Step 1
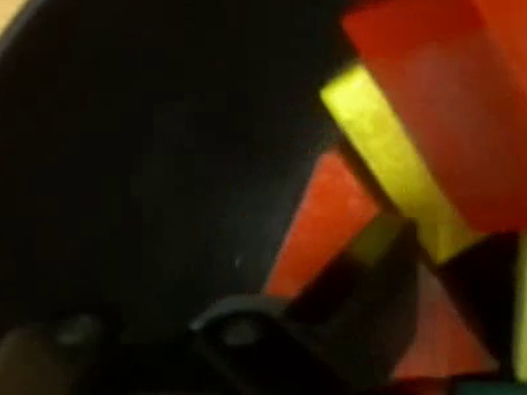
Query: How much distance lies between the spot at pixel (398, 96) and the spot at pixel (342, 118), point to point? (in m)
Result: about 0.022 metres
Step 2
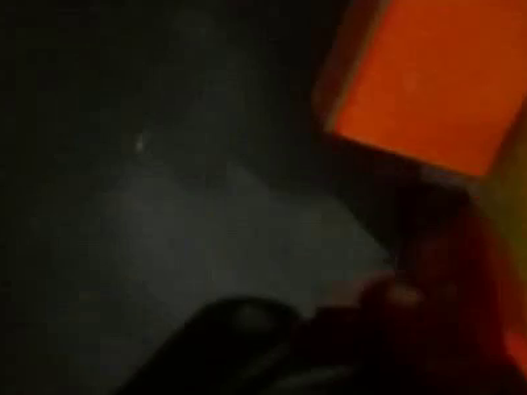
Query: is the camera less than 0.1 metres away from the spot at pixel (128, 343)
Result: no
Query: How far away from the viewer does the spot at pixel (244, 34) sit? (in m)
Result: about 0.156 metres
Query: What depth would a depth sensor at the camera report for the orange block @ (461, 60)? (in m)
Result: about 0.141 metres
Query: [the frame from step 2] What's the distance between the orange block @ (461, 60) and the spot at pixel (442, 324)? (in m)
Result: about 0.044 metres
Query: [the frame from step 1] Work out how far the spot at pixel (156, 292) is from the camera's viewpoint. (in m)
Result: about 0.195 metres
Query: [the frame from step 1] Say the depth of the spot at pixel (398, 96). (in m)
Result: about 0.137 metres
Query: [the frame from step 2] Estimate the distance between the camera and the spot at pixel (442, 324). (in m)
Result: about 0.116 metres
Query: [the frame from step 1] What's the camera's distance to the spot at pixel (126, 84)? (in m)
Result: about 0.166 metres
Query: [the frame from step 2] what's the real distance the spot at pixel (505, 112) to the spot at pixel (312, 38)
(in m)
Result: about 0.034 metres
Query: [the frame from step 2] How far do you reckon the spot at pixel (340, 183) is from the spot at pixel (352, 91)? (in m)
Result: about 0.033 metres
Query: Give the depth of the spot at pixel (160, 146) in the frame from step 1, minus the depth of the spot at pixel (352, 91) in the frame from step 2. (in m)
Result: 0.043 metres
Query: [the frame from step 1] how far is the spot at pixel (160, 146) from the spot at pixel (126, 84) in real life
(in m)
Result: about 0.020 metres
